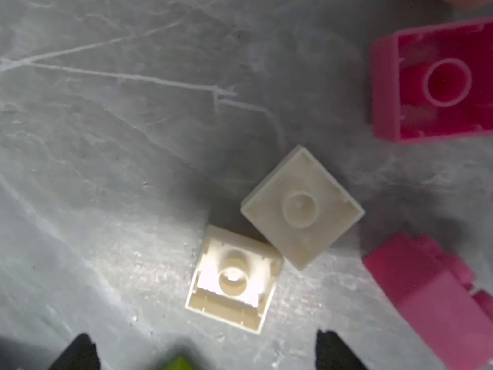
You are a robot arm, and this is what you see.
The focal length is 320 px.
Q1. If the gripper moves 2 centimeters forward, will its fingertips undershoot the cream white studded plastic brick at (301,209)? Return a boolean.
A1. True

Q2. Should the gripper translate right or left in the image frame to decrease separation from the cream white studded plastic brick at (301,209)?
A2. right

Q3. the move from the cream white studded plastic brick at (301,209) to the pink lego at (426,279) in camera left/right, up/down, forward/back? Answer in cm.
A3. 3.3 right; 1.8 down; 1.9 back

